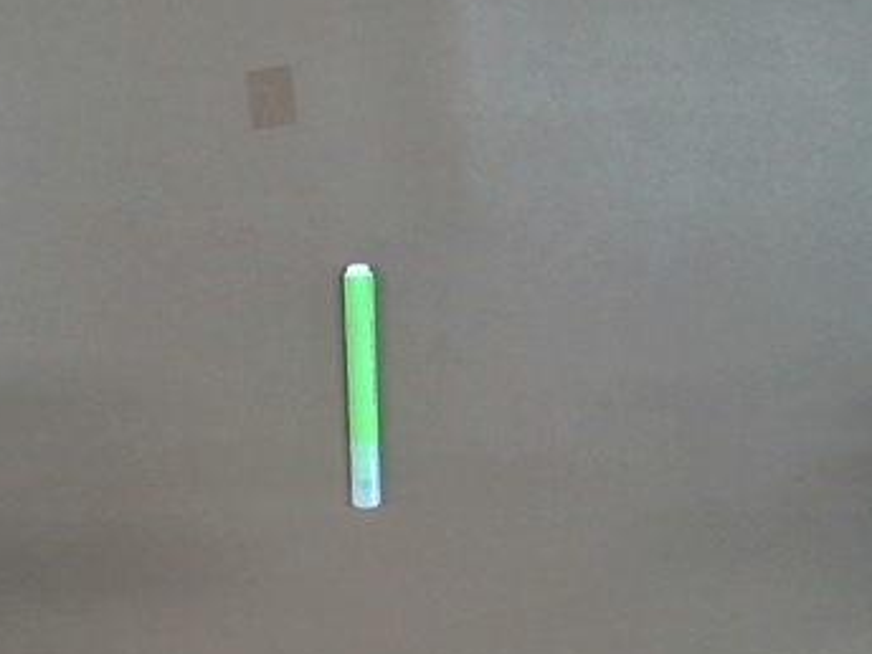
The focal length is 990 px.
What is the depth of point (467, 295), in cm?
52.8
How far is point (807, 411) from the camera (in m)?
0.538
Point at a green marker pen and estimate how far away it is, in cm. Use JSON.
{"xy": [361, 386], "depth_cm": 53.3}
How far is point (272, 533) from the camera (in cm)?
55.4
